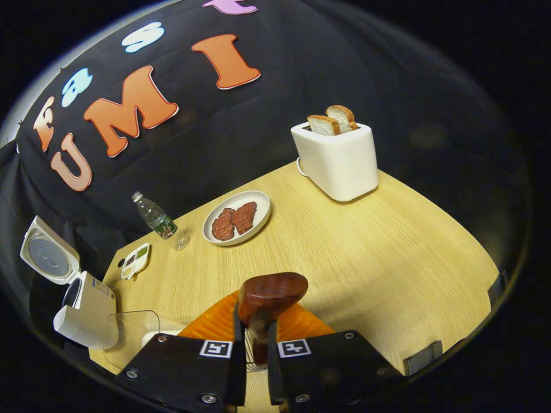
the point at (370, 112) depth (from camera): 0.622 metres
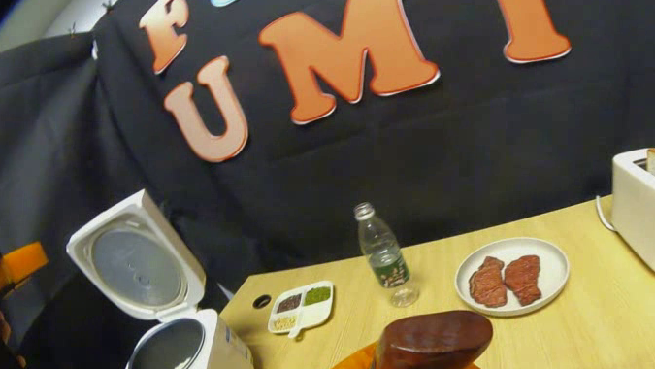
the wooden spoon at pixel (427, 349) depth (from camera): 0.068 metres
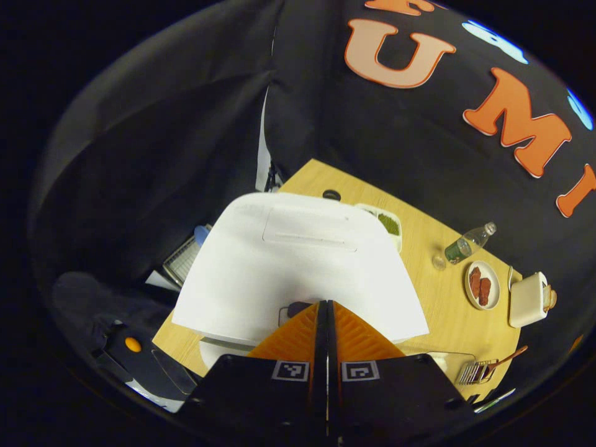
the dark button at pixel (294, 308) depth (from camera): 0.162 metres
